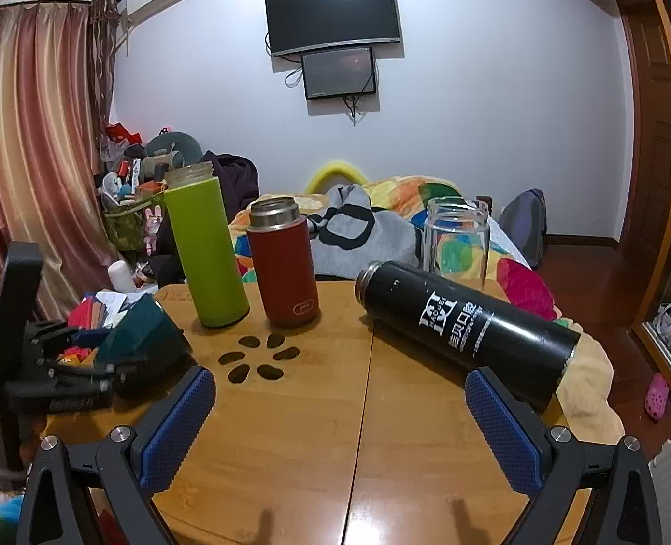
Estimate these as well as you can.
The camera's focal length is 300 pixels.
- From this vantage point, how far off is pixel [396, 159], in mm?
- 1676 millimeters.
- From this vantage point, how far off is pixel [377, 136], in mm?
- 1628 millimeters.
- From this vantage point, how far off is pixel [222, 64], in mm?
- 1467 millimeters.
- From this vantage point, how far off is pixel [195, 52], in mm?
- 1422 millimeters.
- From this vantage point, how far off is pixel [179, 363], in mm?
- 261 millimeters.
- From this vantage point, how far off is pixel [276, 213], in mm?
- 267 millimeters.
